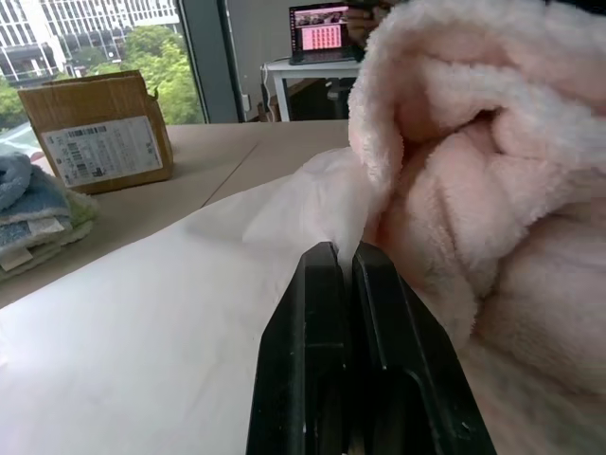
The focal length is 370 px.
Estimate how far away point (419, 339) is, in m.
0.06
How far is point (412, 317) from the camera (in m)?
0.07
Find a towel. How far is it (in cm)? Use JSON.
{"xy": [478, 99], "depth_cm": 7.7}
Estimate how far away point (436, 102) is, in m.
0.09
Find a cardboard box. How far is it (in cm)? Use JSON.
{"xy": [99, 128], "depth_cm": 44.5}
